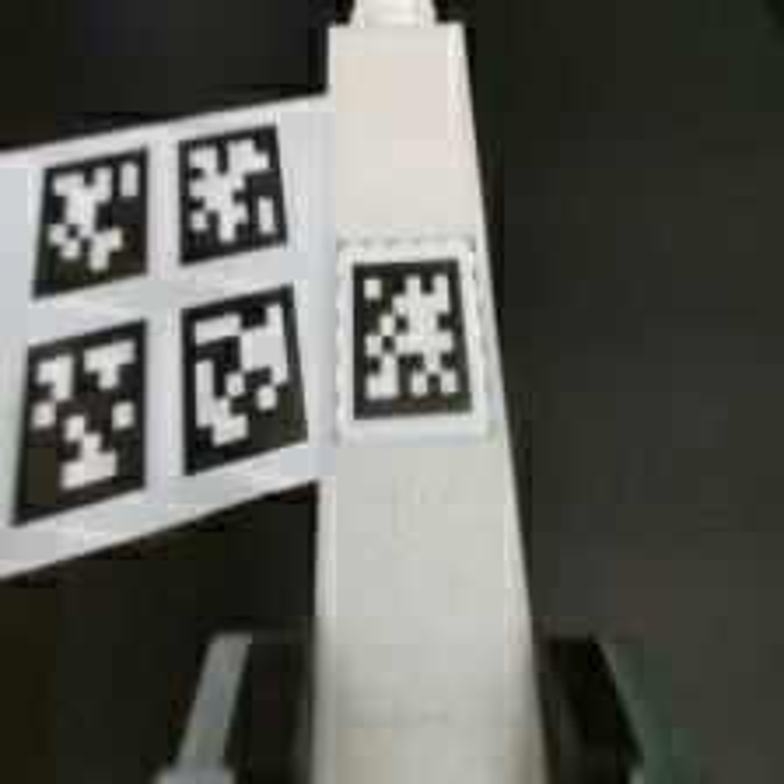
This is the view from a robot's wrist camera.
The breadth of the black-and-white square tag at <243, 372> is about 5 cm.
